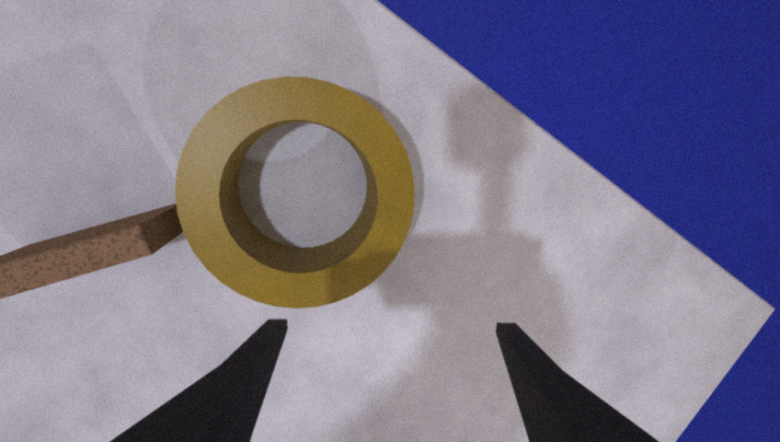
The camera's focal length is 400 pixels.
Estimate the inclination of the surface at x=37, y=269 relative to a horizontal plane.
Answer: 0 deg
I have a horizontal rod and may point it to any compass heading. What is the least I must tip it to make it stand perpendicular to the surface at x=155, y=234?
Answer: 0 deg
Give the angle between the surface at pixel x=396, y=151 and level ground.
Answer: 0 deg
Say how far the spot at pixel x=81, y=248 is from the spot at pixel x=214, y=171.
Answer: 6.1cm
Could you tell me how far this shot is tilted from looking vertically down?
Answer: 16 deg
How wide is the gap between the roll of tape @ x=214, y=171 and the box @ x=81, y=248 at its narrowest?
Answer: 0.8cm
